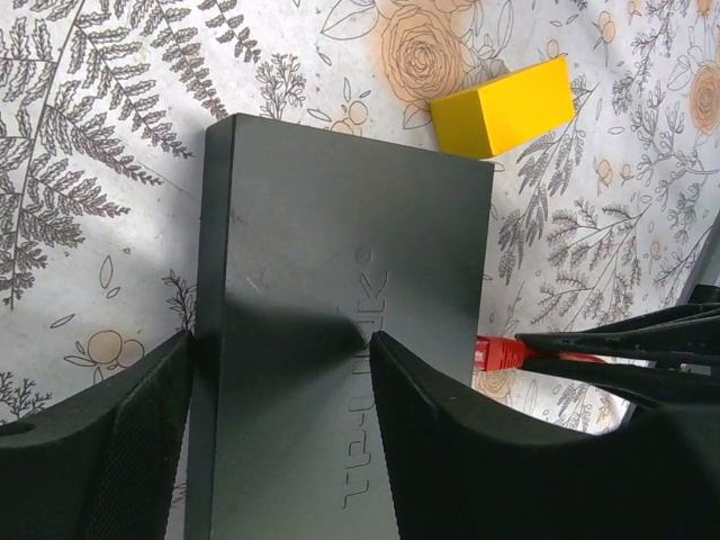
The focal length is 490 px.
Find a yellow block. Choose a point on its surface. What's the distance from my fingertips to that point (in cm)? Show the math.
Where the fingertips would meet: pixel (284, 336), depth ≈ 14.9 cm
Yellow block: pixel (505, 111), depth ≈ 17.3 cm
Forward = object depth − fingertip depth = 17.3 − 14.9 = 2.4 cm
Right of the fingertips ≈ 7.9 cm
Down from the fingertips ≈ -7.7 cm
Distance = √(forward² + right² + down²) = √(2.4² + 7.9² + (-7.7)²) = 11.3 cm
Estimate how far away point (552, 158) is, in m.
0.224
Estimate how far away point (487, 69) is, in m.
0.199
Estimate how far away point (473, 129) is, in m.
0.174
